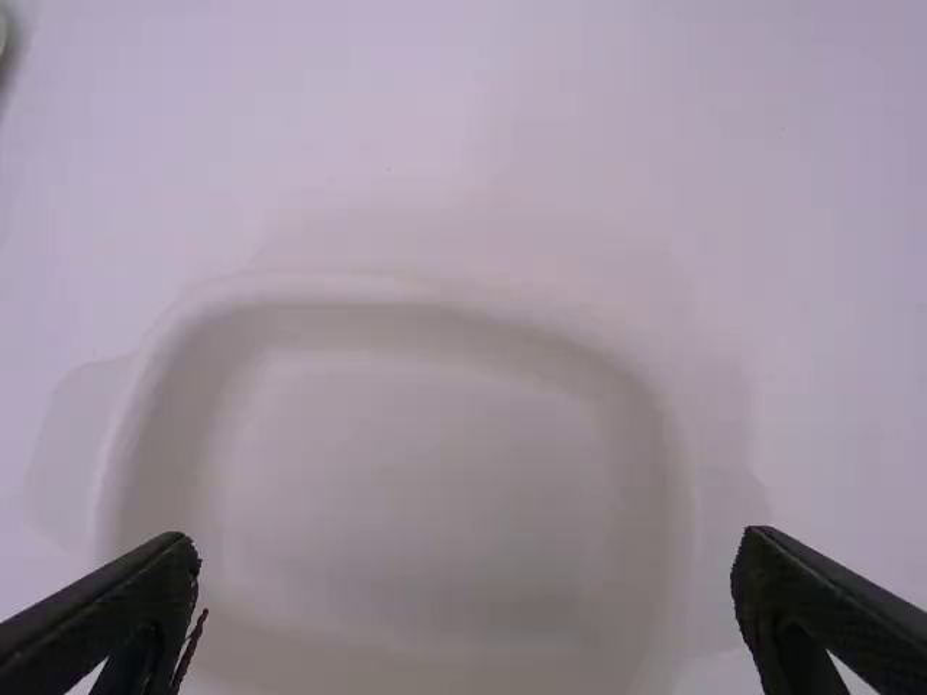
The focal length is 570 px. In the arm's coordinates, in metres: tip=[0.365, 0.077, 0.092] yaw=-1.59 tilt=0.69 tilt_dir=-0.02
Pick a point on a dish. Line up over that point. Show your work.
Dish: pixel (406, 362)
Going straight down, the gripper lands at: (470, 524)
Error right in the image ≈ -0.025 m
Error up in the image ≈ 0.063 m
Image right, in the arm's axes = (cos(yaw), sin(yaw)) = (cos(-1.59), sin(-1.59)) = (-0.019, -1.000)
Image up, in the arm's axes = (-sin(yaw), cos(yaw)) = (1.000, -0.019)
Move = error right · image right + error up · image up = -0.025 · (-0.019, -1.000) + 0.063 · (1.000, -0.019) = (0.063, 0.024) m
Goal = tip + move = (0.365, 0.077) + (0.063, 0.024) = (0.428, 0.101) m
Length of the move = √(0.063² + 0.024²) = 0.067 m
Lined up already (within 0.02 m)? 0.067 ≥ 0.02, so no
